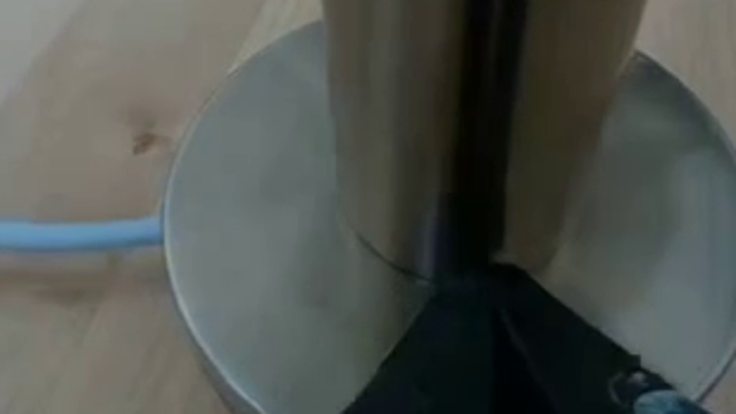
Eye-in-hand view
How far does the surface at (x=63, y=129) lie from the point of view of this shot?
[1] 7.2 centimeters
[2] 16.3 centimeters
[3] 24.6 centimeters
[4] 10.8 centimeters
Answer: 2
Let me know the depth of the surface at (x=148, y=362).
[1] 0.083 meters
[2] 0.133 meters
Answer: 2
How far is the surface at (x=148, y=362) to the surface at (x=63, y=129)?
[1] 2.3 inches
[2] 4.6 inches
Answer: 1
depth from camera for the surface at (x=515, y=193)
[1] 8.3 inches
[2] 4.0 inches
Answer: 2
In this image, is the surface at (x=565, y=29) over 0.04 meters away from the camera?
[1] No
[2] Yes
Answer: 2
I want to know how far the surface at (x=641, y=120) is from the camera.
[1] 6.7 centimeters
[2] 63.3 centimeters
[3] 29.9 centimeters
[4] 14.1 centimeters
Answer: 4
